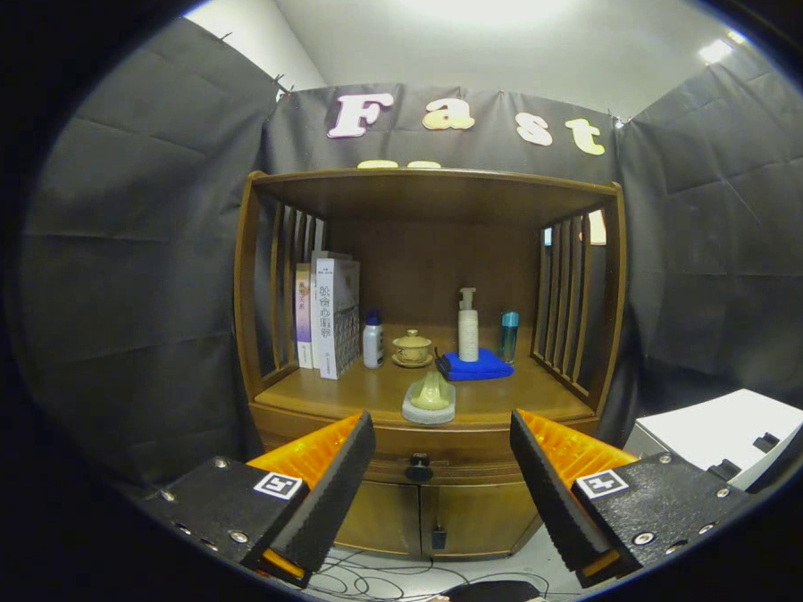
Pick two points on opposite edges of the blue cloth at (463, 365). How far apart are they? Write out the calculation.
True size ~ 12.6 cm
Edges: (441, 367), (503, 362)
Size in pixels = sqrt((503 - 441)**2 + (367 - 362)**2) = 62 px
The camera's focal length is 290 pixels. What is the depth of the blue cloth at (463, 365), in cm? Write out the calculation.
Depth = focal length * true size / size in pixels = 290 * 12.6 / 62 = 58.9 cm
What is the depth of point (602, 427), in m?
1.05
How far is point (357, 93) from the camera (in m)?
0.96
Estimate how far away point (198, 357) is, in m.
0.69
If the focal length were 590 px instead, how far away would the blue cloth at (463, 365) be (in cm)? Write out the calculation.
Depth = focal length * true size / size in pixels = 590 * 12.6 / 62 = 119.9 cm
